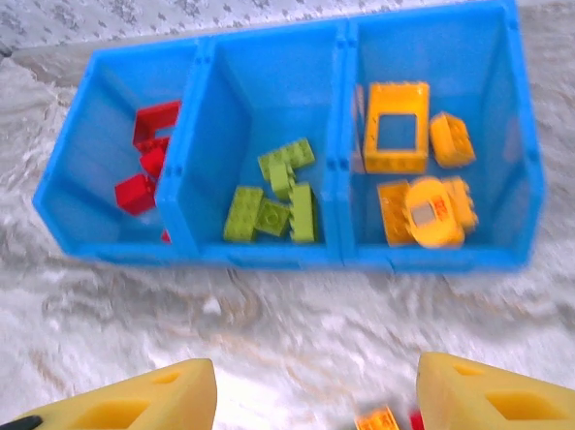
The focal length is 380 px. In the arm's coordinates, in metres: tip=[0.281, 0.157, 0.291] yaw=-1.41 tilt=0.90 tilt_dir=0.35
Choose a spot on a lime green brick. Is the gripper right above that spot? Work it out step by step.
Lime green brick: at (304, 222)
Spot straight below the gripper: (385, 396)
Error right in the picture ≈ -0.064 m
Error up in the picture ≈ 0.162 m
Picture right, in the arm's axes = (cos(yaw), sin(yaw)) = (cos(-1.41), sin(-1.41)) = (0.160, -0.987)
Picture up, in the arm's axes = (-sin(yaw), cos(yaw)) = (0.987, 0.160)
Move = error right * picture right + error up * picture up = -0.064 * (0.160, -0.987) + 0.162 * (0.987, 0.160) = (0.150, 0.089) m
Target = tip + move = (0.281, 0.157) + (0.150, 0.089) = (0.431, 0.246) m
Distance to move = sqrt(0.150^2 + 0.089^2) = 0.174 m
Lined up (within 0.02 m)? 0.174 >= 0.02, so no
